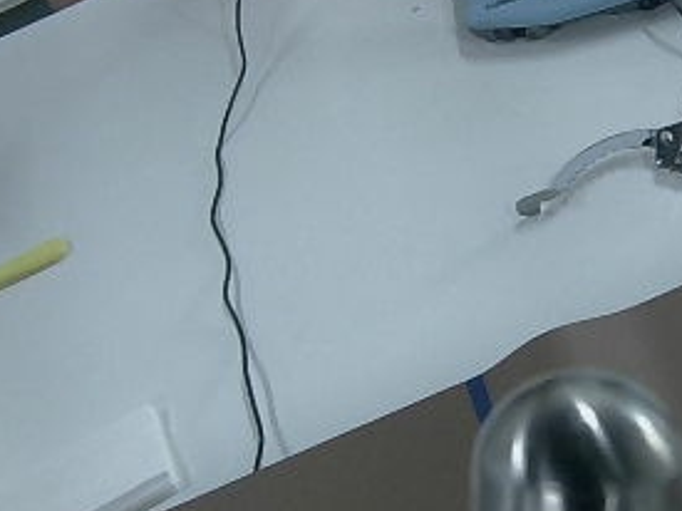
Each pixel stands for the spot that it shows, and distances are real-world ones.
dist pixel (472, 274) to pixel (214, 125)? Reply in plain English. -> roughly 31.7 cm
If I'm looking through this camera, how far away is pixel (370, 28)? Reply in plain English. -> Approximately 102.7 cm.
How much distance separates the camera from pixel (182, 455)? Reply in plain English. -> The depth is 82.0 cm.
